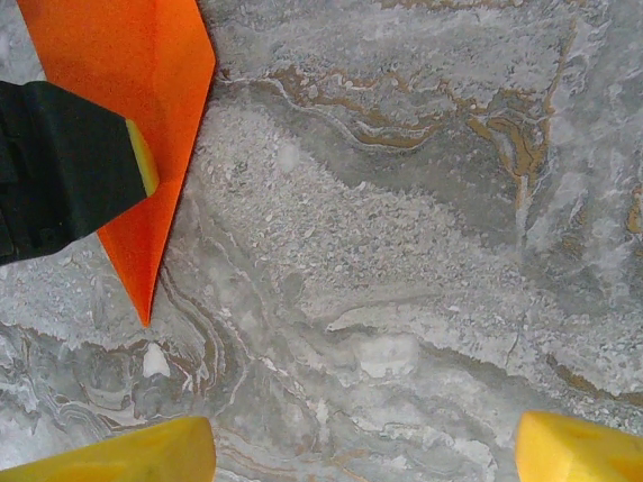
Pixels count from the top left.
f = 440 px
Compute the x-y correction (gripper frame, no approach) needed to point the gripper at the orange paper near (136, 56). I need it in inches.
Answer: The gripper should go 4.7 inches left and 3.0 inches up.
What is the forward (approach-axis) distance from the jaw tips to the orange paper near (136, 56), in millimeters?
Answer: I'd say 189 millimeters.
